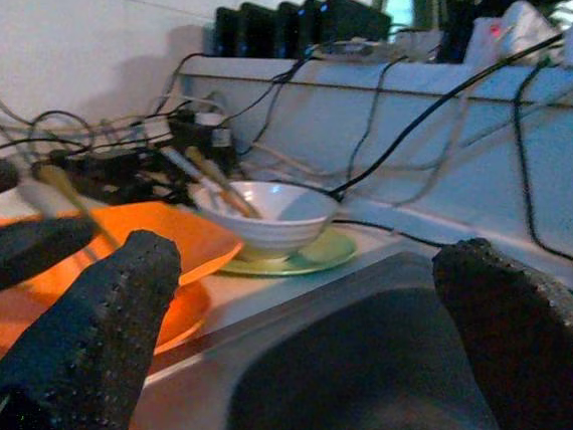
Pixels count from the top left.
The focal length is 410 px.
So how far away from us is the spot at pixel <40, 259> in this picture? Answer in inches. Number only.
7
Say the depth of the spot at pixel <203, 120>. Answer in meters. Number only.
0.75
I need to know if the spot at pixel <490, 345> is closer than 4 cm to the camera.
No.
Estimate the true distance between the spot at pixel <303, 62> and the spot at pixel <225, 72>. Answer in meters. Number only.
0.29
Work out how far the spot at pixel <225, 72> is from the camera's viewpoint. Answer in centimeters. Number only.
80
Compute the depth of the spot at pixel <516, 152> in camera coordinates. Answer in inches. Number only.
18
